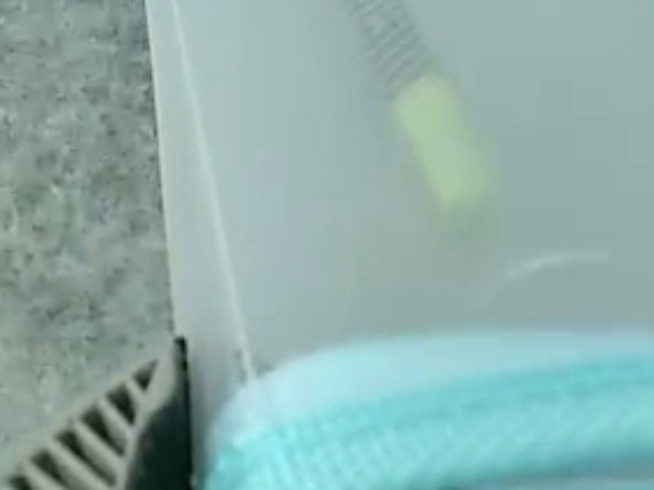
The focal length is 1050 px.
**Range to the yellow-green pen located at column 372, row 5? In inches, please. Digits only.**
8.7

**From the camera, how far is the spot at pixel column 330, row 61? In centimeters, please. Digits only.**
21.3

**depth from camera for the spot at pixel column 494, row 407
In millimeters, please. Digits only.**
105

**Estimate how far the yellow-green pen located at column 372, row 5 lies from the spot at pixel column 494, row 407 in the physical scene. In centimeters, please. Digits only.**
13.3

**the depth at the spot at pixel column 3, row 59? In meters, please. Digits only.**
0.213

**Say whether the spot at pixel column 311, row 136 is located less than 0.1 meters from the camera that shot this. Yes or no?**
No.

